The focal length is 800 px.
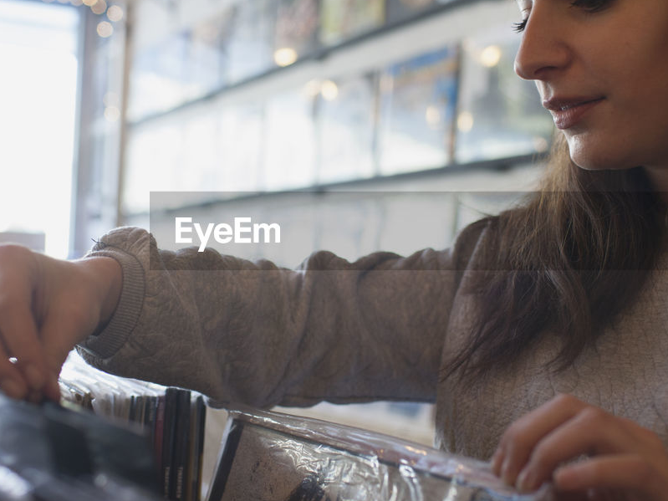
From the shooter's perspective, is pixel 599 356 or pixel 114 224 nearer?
pixel 599 356

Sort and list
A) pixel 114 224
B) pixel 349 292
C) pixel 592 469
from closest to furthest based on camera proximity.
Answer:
pixel 592 469, pixel 349 292, pixel 114 224

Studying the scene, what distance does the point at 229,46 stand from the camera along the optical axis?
3842 millimetres

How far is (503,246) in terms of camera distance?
0.96m

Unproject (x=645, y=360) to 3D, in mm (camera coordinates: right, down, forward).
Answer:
(307, 108, 804)

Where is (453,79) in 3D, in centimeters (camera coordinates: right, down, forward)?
(37, -52, 245)

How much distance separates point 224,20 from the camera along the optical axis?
12.8 feet

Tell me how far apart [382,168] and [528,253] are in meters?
1.85

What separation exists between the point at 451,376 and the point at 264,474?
33 cm

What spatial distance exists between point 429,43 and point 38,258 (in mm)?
2116

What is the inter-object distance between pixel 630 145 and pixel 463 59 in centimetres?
169

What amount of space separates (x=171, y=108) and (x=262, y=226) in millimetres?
1316

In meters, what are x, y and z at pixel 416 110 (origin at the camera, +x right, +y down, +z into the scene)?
(0.27, -0.46, 2.62)

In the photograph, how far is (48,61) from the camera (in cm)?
528

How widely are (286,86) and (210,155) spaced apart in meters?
0.77

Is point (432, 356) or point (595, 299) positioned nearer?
point (595, 299)

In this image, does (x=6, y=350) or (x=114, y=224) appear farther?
(x=114, y=224)

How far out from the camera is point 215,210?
156 inches

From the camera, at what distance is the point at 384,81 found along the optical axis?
2.78 m

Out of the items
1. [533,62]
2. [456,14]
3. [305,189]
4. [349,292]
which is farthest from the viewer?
[305,189]

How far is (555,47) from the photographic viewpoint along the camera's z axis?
0.79 m

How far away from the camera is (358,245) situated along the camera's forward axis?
113 inches

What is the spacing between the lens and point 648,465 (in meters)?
0.51
